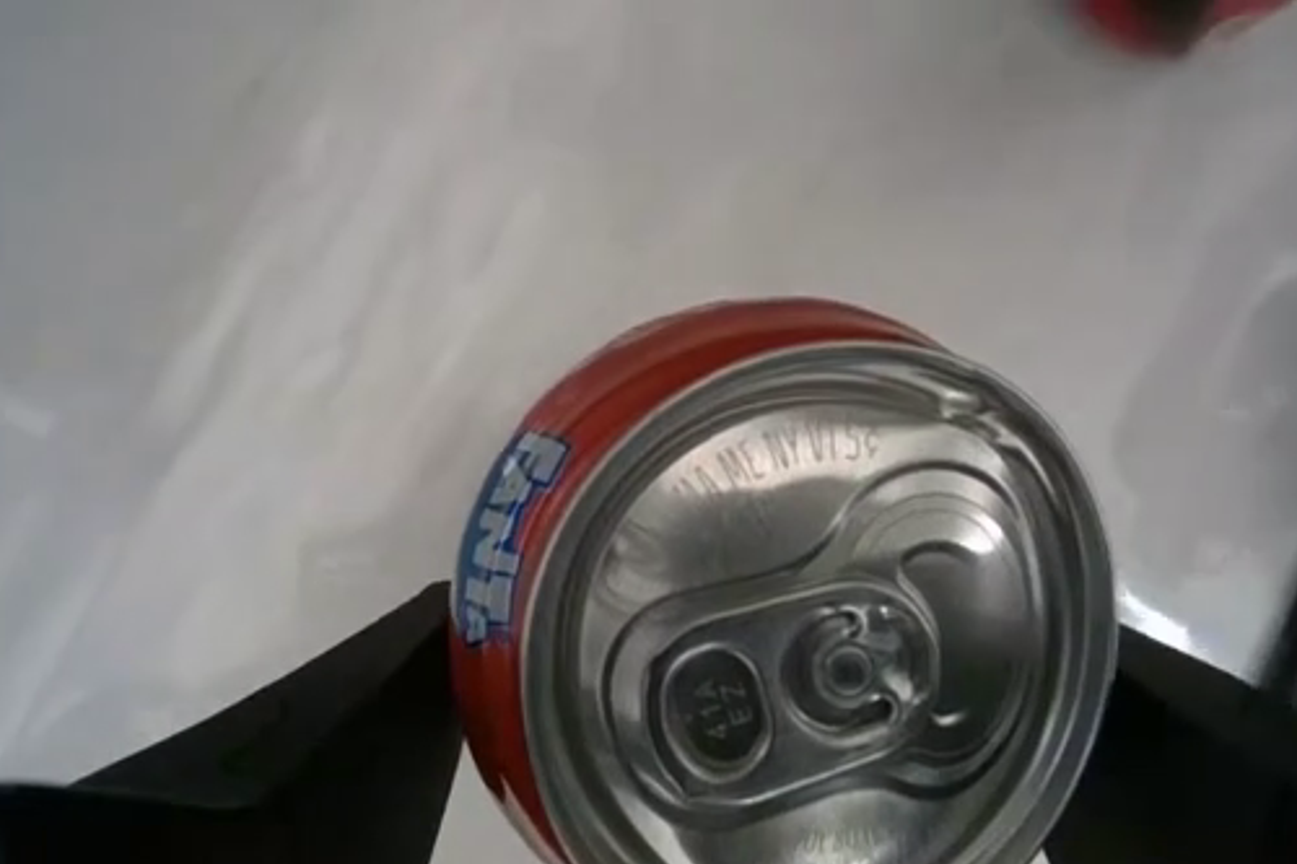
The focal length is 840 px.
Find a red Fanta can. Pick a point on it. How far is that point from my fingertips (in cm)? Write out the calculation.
Where the fingertips would meet: pixel (713, 616), depth ≈ 11.0 cm
Red Fanta can: pixel (797, 618), depth ≈ 7.2 cm
Ahead = object depth - fingertip depth = 7.2 - 11.0 = -3.8 cm
Right of the fingertips ≈ 0.4 cm
Down from the fingertips ≈ -0.6 cm
Straight-line distance = sqrt(ahead^2 + right^2 + down^2) = sqrt((-3.8)^2 + 0.4^2 + (-0.6)^2) = 3.9 cm
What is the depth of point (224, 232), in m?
0.185
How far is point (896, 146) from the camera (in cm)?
21.0
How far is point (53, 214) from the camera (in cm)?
17.9
